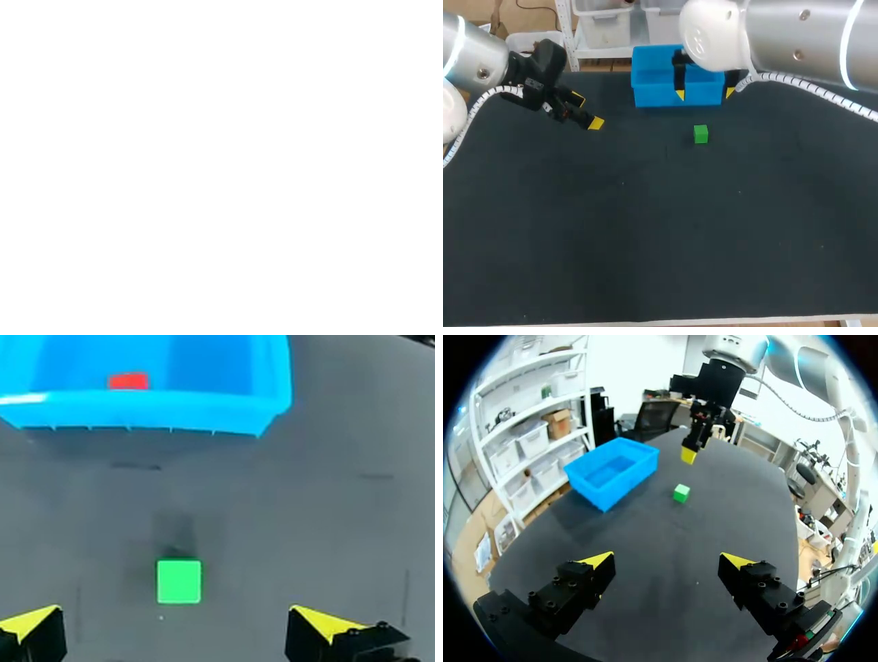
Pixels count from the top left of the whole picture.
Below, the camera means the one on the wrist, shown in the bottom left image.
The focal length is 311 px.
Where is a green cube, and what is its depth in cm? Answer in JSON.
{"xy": [179, 580], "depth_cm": 20.3}
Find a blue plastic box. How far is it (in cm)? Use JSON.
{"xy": [135, 420], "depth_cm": 22.7}
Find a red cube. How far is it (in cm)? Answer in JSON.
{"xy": [129, 380], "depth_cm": 21.6}
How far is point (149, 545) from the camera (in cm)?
23.4
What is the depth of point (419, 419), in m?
0.252
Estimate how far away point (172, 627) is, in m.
0.226
